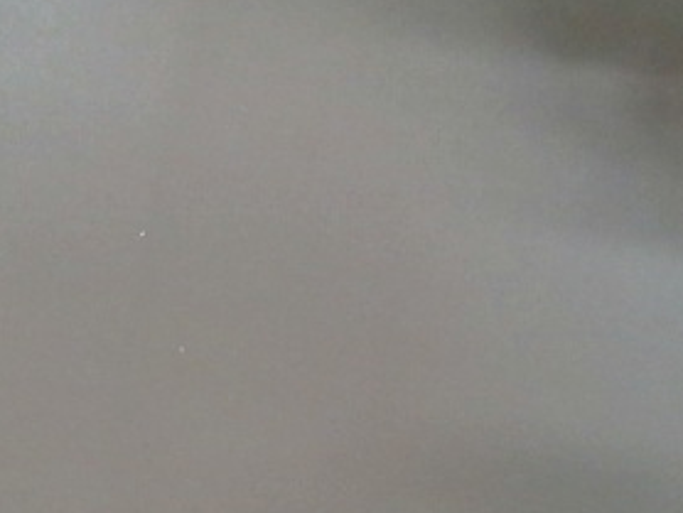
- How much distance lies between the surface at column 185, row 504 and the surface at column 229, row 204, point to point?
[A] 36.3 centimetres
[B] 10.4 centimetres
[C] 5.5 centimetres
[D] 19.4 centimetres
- [D]
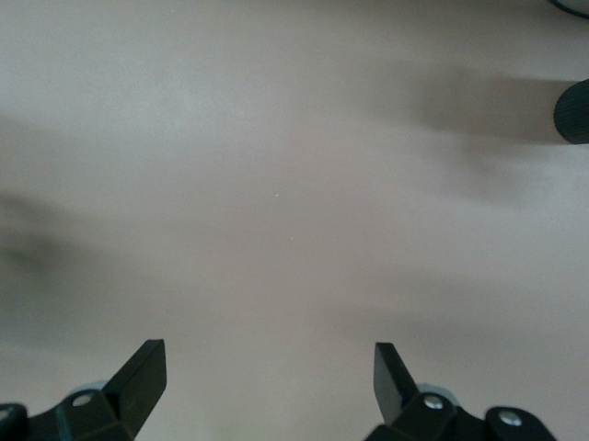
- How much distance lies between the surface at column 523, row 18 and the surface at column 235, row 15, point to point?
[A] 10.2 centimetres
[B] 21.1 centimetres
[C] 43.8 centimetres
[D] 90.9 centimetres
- [C]
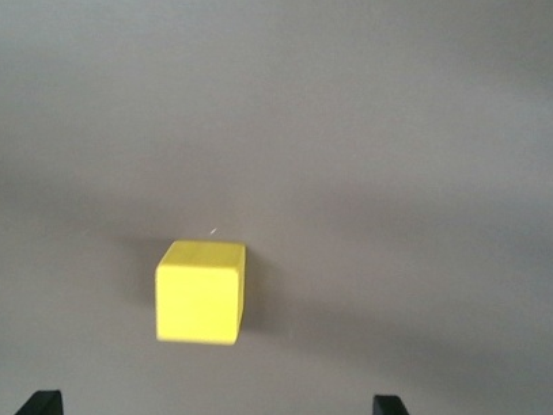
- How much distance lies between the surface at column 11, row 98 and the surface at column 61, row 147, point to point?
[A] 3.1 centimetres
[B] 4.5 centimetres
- [B]
